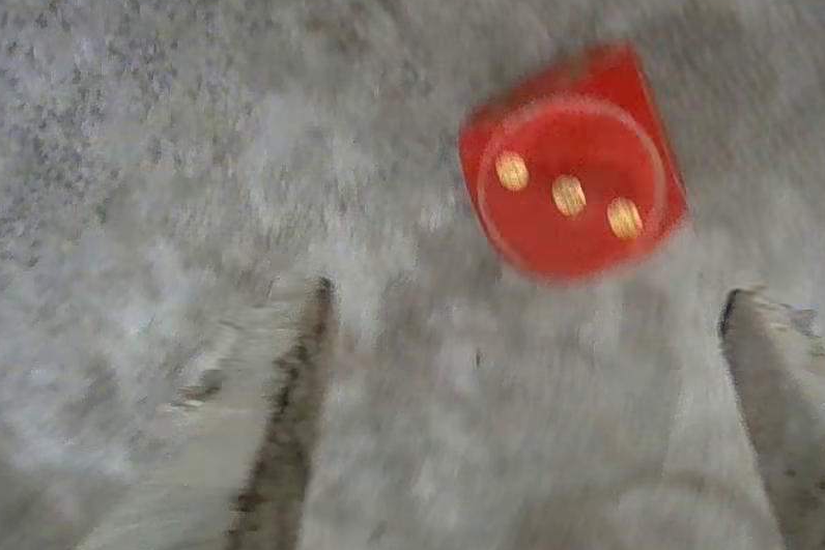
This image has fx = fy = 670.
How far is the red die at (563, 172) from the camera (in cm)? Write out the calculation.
Actual size ≈ 4.7 cm
Edge pixels: (474, 206), (664, 135)
Apparent size = √((664 − 474)² + (206 − 135)²) = 203 px
Distance from the camera = focal length × actual size / apparent size = 670 × 4.7 / 203 = 15.5 cm
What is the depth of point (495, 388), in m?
0.258
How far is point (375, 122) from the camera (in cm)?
21.2
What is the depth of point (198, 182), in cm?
23.5
